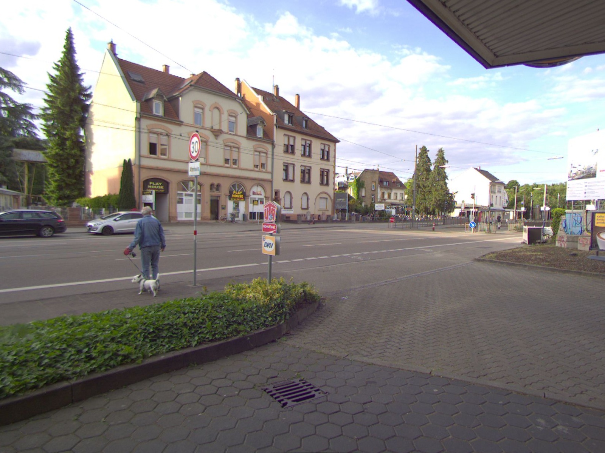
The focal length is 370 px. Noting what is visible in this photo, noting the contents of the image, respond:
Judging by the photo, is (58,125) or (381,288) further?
(58,125)

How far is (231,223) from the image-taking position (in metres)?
35.3

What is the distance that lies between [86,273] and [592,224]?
15459 millimetres

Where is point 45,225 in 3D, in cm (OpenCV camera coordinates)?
(-1464, -2, 2197)

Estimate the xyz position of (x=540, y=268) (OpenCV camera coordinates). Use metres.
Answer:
(6.91, 1.19, 10.47)

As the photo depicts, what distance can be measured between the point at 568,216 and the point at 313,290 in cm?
1692

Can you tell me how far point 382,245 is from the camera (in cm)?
1885

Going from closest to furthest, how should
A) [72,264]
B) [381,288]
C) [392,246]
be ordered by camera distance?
[381,288] < [72,264] < [392,246]

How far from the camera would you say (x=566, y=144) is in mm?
18542

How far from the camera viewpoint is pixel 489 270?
1076cm

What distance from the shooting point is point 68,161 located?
40504 millimetres

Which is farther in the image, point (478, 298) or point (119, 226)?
point (119, 226)

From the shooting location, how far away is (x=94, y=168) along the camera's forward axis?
39.2 m

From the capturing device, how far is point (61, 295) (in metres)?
7.15

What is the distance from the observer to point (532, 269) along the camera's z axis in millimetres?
10469

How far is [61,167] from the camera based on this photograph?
4107 cm

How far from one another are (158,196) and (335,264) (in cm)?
2929

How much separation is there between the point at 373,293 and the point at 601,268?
6.41 meters

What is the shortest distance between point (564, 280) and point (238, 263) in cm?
904

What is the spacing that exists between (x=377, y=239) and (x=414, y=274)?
12.0m

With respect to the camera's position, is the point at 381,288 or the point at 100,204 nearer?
the point at 381,288

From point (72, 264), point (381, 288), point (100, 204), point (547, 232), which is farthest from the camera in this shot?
point (100, 204)

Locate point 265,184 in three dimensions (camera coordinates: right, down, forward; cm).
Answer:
(-432, -474, 4438)
